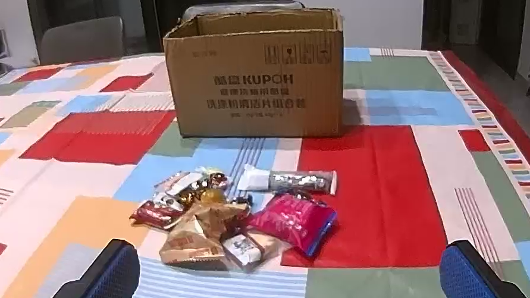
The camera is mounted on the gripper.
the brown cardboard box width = 9.1 inches
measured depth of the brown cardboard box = 18.3 inches
